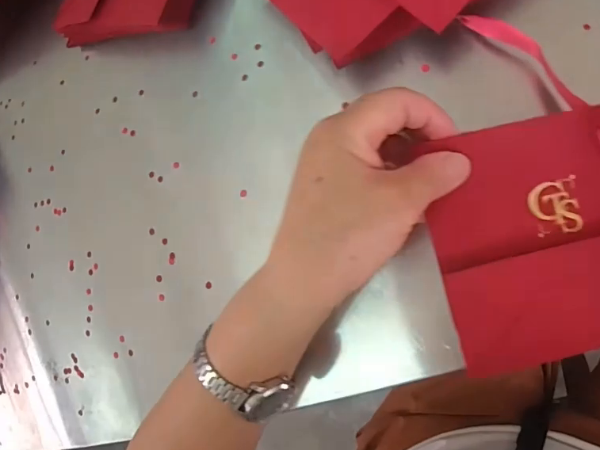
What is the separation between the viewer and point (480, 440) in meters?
0.35

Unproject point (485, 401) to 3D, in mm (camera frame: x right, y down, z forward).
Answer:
(159, 158, 388)

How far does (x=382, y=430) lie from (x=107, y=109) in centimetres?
37.9

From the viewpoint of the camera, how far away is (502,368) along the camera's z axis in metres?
0.25

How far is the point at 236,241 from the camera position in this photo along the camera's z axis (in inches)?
12.81

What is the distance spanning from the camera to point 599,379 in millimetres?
453

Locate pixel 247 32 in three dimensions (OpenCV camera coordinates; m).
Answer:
(-0.047, -0.139, 0.340)

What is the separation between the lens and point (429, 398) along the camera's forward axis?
1.352 ft

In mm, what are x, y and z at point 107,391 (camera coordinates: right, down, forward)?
(-167, 126, 362)

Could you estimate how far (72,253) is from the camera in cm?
38.5

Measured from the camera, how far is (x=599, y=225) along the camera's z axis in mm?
228

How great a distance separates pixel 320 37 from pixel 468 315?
0.609 ft

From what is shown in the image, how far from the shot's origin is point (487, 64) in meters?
0.29

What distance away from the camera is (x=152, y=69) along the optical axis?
37.0 centimetres
